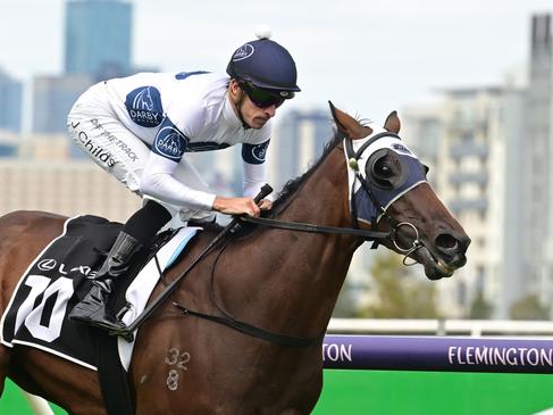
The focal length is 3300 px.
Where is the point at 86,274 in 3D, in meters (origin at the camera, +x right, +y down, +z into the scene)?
(-0.79, 0.28, 13.73)

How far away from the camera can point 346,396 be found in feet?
55.4

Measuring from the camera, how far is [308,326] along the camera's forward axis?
502 inches

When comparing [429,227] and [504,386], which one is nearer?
[429,227]

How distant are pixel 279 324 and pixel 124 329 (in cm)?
69

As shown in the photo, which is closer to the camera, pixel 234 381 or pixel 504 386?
pixel 234 381

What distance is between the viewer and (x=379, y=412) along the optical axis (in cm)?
1677

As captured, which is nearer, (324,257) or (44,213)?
(324,257)

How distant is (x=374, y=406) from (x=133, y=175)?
9.98ft

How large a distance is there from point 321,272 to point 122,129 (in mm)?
1993

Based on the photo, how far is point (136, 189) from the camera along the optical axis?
14113 millimetres

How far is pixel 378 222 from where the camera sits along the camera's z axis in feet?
41.1

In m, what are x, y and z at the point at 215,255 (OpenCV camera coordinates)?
(-0.25, 0.19, 13.22)

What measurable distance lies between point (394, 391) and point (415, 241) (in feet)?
15.1

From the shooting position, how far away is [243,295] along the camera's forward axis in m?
12.9

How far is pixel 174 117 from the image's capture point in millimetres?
13200

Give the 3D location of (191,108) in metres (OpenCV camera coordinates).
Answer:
(-0.34, -0.39, 13.19)

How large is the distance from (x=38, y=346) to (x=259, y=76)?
163 centimetres

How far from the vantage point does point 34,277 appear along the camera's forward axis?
46.1ft

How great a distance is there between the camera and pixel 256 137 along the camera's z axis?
1410 cm

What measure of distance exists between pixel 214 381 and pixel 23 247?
212 cm
